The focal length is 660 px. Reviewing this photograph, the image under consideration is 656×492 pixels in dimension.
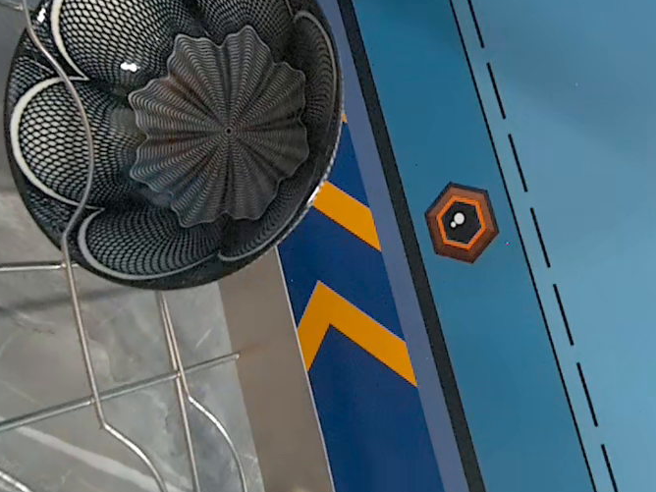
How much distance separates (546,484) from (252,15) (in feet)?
0.97

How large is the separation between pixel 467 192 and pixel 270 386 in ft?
0.61

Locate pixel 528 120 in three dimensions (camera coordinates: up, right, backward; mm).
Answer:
(72, 123, -384)

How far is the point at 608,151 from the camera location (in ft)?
1.19

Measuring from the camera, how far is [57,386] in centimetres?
26.3

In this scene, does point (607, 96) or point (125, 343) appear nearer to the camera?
point (125, 343)

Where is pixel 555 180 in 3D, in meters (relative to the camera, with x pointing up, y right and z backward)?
(0.037, 0.137, -0.378)

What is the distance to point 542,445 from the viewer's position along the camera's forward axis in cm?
38.6

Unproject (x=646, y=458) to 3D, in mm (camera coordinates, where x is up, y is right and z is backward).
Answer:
(-112, 181, -359)

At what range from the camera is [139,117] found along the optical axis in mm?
269

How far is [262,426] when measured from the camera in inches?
11.04

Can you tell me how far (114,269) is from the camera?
226 mm

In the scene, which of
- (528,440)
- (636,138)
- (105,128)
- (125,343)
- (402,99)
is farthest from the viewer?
(402,99)

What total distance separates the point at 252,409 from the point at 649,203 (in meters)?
0.24

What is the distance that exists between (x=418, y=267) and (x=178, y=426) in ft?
0.57

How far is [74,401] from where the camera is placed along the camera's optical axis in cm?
26.8

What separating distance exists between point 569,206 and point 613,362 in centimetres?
8.8

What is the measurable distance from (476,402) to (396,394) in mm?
53

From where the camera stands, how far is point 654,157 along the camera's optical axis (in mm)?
351

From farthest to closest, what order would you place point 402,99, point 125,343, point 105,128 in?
point 402,99 > point 125,343 > point 105,128

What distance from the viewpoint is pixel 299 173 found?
0.23 meters

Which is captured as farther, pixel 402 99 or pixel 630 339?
pixel 402 99
